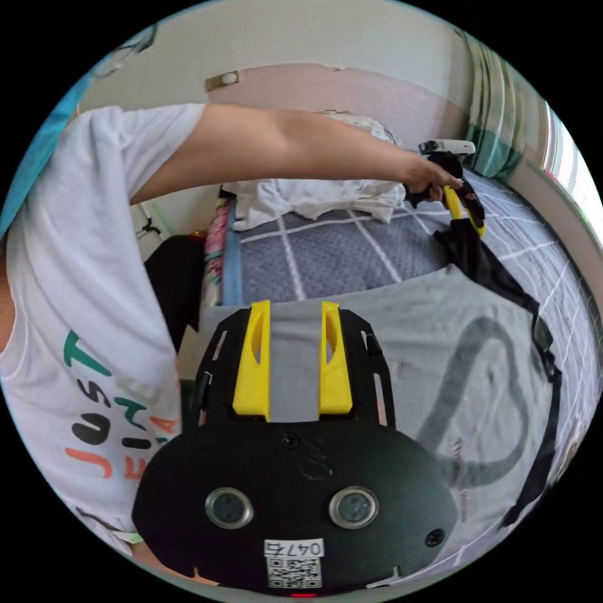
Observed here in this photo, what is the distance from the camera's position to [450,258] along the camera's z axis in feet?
1.034
